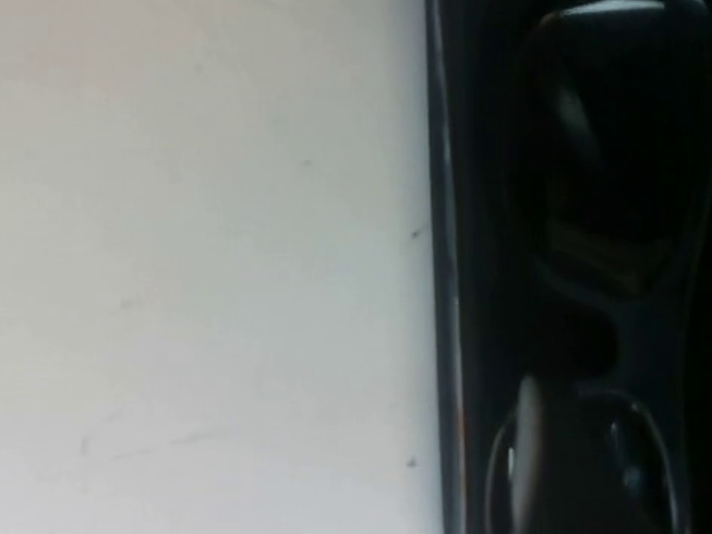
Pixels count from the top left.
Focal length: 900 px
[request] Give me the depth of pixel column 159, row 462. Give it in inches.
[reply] 8.5 in
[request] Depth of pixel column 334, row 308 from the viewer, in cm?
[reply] 20.8 cm
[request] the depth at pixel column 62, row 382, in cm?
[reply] 21.3 cm
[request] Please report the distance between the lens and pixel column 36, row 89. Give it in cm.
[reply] 20.0 cm
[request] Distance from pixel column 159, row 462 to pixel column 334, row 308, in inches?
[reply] 2.2 in
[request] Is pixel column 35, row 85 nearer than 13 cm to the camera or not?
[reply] no
